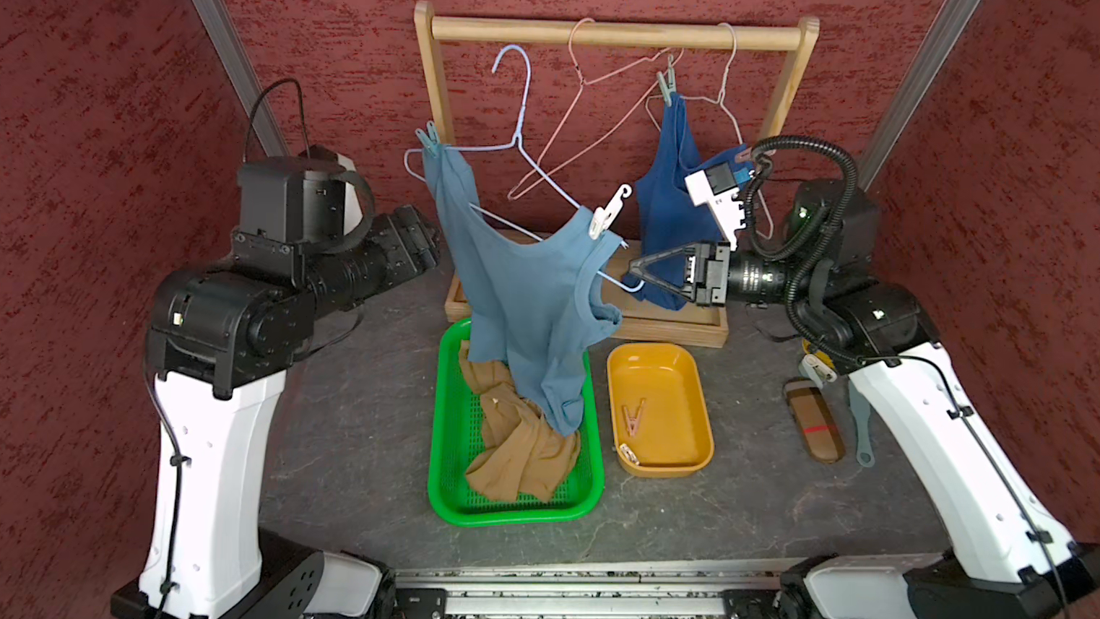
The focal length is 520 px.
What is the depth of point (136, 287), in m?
0.712
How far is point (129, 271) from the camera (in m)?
0.700
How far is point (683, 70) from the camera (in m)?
0.926
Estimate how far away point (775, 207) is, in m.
1.179
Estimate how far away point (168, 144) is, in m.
0.773
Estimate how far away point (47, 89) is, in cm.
58.5
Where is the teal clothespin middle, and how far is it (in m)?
(669, 90), 0.866 m
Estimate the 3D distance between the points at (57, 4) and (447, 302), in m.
0.681
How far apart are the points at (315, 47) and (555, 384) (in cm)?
71.6
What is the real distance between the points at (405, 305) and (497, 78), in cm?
50.0
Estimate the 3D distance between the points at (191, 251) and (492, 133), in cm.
55.7
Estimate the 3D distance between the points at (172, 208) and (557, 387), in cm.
65.1
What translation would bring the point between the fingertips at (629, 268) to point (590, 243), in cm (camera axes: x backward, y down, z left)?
-2.3, -3.0, 4.1
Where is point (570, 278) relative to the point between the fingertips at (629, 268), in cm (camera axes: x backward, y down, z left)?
-6.1, 0.9, 6.2
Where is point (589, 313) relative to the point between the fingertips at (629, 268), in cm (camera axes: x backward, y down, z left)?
-10.4, 5.3, 3.6
